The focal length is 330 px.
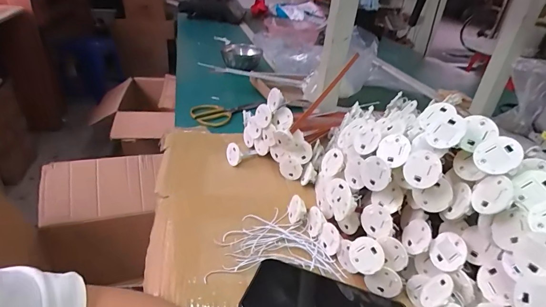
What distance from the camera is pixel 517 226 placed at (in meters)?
0.289

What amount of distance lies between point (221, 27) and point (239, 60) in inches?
24.13

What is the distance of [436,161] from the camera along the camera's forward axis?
328 millimetres

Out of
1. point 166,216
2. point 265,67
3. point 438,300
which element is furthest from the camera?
point 265,67

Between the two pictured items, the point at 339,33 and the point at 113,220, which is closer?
the point at 339,33

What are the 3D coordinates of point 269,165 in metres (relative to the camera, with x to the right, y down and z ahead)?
(-0.005, 0.020, 0.570)

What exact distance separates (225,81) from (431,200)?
0.654 m

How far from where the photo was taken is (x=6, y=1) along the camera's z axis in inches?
77.81

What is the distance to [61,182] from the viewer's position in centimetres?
117.5

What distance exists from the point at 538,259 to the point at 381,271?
144mm

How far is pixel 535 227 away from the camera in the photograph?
27.3 centimetres

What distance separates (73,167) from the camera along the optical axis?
3.766 feet

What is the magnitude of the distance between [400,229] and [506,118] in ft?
2.108

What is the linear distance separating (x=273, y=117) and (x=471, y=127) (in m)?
0.299

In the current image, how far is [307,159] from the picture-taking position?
53.3 centimetres

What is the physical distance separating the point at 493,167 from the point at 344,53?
41.3 centimetres

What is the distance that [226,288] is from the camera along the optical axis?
0.379 meters

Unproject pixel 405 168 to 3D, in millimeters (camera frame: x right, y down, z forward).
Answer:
(142, 16, 355)

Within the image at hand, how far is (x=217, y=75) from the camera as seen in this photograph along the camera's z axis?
0.859 meters

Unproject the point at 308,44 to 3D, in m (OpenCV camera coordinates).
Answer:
(0.150, -0.457, 1.379)

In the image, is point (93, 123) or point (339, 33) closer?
point (339, 33)

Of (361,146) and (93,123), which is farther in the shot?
(93,123)

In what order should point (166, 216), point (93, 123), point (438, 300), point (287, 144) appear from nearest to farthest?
1. point (438, 300)
2. point (166, 216)
3. point (287, 144)
4. point (93, 123)
